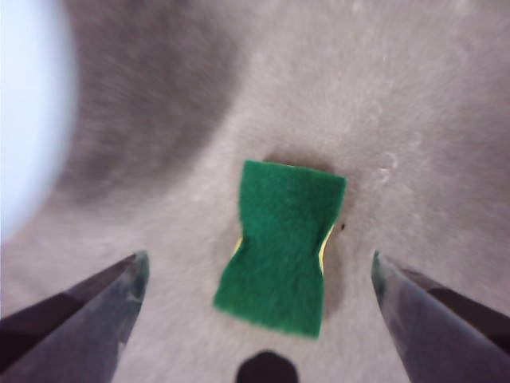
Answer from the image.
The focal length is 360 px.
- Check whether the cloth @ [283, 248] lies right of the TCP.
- yes
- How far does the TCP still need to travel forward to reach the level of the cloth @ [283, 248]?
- Around 82 mm to go.
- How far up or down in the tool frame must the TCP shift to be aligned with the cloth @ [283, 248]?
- Move the gripper 43 mm down.
